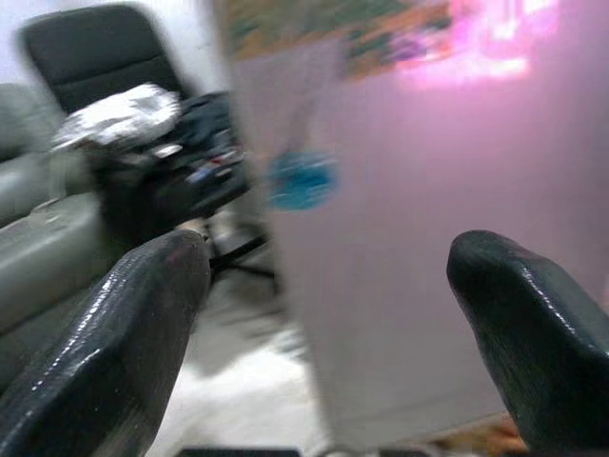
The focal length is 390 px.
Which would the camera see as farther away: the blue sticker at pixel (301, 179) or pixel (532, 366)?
blue sticker at pixel (301, 179)
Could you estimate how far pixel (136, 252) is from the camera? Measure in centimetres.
7.9
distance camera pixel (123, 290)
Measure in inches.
2.6
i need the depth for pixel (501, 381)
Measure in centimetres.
8.0
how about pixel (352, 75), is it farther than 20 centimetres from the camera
Yes
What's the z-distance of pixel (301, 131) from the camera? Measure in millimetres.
396
